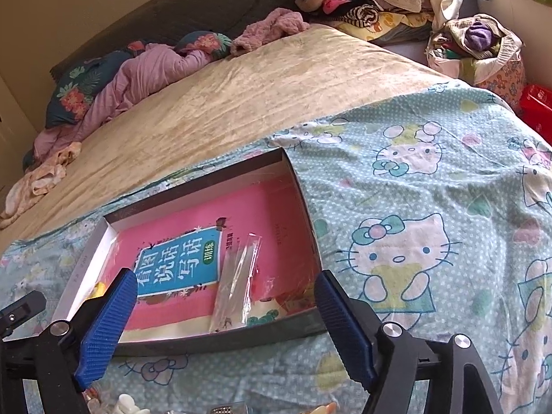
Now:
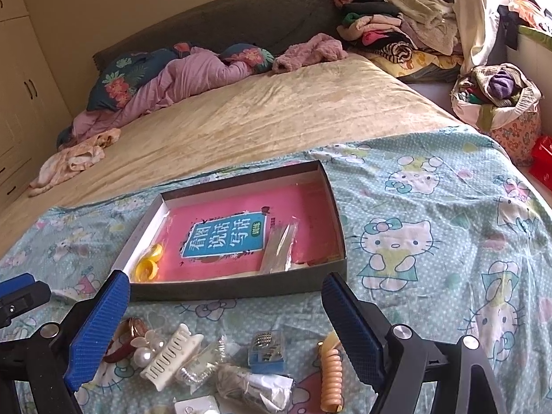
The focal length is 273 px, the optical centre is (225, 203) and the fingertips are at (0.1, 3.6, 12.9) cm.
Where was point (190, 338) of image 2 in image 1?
out of view
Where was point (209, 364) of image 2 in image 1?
out of view
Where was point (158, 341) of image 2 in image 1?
[102, 412]
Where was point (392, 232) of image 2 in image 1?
[391, 238]
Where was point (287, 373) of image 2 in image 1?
out of view
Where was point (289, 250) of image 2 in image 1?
[248, 285]
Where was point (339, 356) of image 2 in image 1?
out of view
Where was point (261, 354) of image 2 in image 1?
out of view
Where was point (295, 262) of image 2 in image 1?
[259, 300]
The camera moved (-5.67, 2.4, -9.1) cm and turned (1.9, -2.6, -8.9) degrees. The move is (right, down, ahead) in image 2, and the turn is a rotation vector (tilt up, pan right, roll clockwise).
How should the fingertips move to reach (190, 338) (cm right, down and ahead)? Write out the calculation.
Same point in image 1: out of view, so can't triangulate
Estimated depth: about 24.5 cm
Right of the camera: about -3.4 cm
Down from the camera: about 13.4 cm
Offset = (right, down, depth) - fingertips = (-3.4, 13.4, 24.5) - (0.1, 3.6, 12.9) = (-3.5, 9.8, 11.6) cm
Is that point where the fingertips would close? no
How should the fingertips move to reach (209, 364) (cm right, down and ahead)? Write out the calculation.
Same point in image 1: out of view, so can't triangulate
Estimated depth: about 22.7 cm
Right of the camera: about -1.6 cm
Down from the camera: about 15.3 cm
Offset = (right, down, depth) - fingertips = (-1.6, 15.3, 22.7) - (0.1, 3.6, 12.9) = (-1.7, 11.7, 9.8) cm
Is that point where the fingertips would close? no
